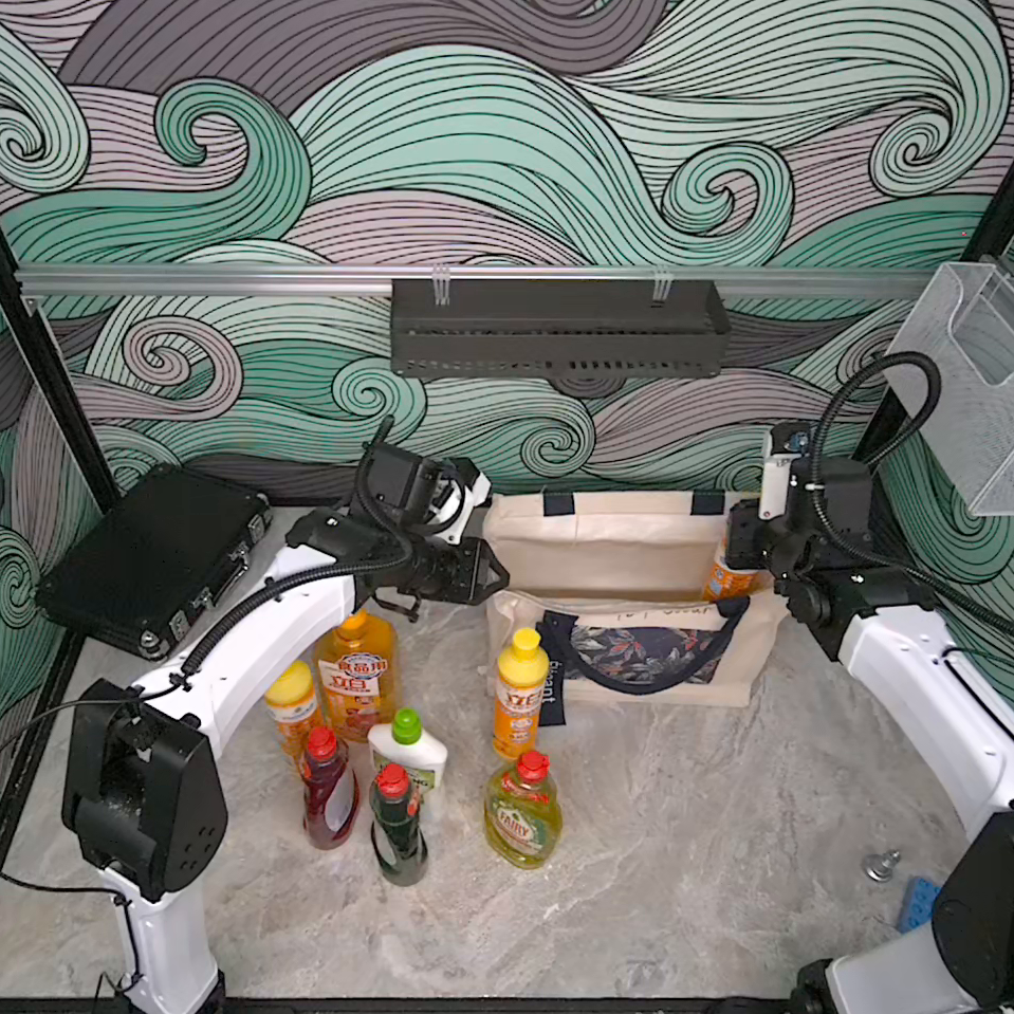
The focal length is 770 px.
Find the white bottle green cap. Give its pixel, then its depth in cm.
(404, 741), 78.5 cm
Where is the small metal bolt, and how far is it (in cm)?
(879, 867), 84.8 cm
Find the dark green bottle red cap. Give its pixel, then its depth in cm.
(402, 851), 77.5 cm
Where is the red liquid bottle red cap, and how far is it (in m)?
(332, 795), 0.793 m
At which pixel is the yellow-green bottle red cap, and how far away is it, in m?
(526, 817), 0.789 m
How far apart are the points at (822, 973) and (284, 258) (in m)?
0.95
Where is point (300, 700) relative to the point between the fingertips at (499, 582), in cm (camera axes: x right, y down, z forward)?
-21.0, 12.2, -5.2
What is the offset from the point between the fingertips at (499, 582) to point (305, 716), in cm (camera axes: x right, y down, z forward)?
-21.0, 14.3, -2.6
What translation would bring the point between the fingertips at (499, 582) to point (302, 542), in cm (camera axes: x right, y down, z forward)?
-17.5, -3.6, -23.3
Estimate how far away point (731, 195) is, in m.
0.91
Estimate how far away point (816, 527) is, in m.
0.64
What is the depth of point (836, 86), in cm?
82.8
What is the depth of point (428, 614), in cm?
110.4
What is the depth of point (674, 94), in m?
0.83
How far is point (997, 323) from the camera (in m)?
0.89
